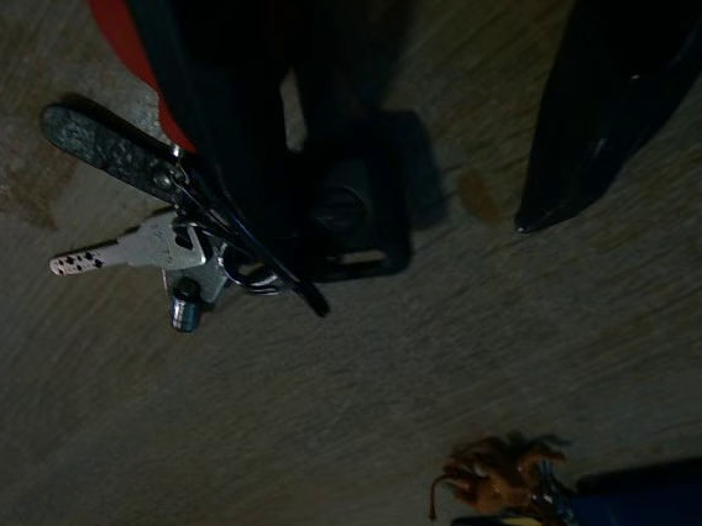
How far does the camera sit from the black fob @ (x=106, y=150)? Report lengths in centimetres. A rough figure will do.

About 12 centimetres.

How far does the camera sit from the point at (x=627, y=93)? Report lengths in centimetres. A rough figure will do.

About 7 centimetres.

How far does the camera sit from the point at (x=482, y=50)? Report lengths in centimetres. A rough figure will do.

About 10 centimetres.

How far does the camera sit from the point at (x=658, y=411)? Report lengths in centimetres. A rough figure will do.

About 15 centimetres.

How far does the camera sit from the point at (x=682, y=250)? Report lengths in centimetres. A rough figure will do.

About 12 centimetres.

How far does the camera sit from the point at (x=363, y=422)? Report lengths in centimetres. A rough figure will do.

About 17 centimetres.

